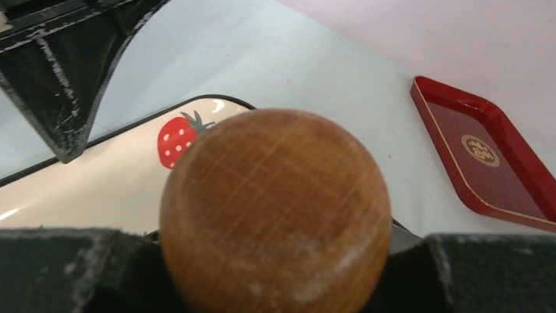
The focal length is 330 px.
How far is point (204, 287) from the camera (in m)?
0.056
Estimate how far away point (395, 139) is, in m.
0.387
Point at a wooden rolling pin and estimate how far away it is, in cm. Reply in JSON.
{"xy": [275, 208], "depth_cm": 6.0}
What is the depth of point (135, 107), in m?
0.281
